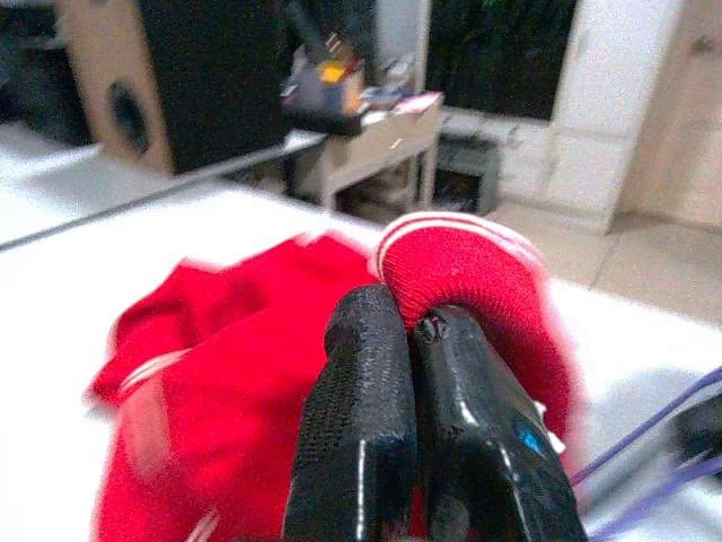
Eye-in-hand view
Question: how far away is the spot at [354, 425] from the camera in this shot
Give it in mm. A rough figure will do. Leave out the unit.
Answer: 57

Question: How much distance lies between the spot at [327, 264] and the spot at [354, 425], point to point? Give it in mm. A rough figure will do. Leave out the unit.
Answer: 348

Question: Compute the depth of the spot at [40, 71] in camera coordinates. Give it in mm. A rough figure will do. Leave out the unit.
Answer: 831

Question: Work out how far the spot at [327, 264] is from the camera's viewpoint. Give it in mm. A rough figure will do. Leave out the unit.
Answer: 403

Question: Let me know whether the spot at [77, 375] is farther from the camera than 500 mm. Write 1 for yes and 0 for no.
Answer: 0

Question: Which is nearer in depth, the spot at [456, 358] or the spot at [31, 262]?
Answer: spot at [456, 358]

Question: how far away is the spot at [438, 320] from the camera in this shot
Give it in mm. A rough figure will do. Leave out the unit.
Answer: 80

